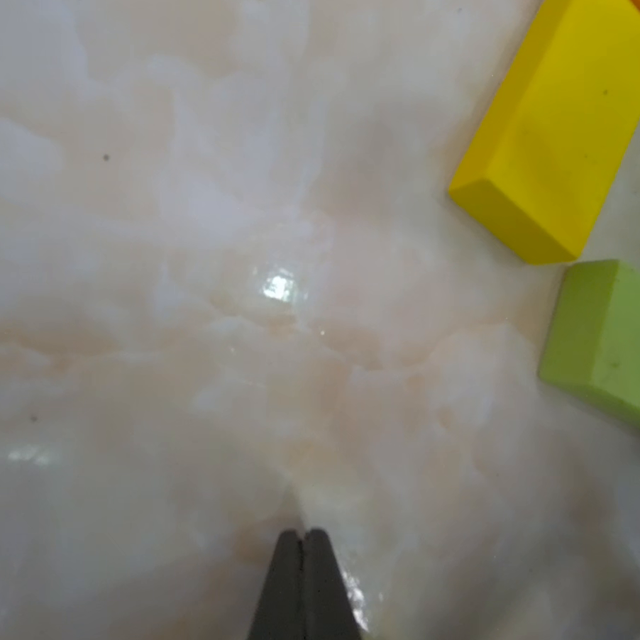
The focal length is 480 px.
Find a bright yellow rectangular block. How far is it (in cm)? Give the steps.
Location: (550, 142)
Endpoints: (502, 82), (626, 145)
Span in pixels = sqrt((626 - 502)**2 + (145 - 82)**2) = 139 px
True span ~ 3.2 cm
Depth = focal length * true span / span in pixels = 480 * 3.2 / 139 = 11.1 cm
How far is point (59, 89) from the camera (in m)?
0.087
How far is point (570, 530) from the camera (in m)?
0.121
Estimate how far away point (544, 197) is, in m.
0.103
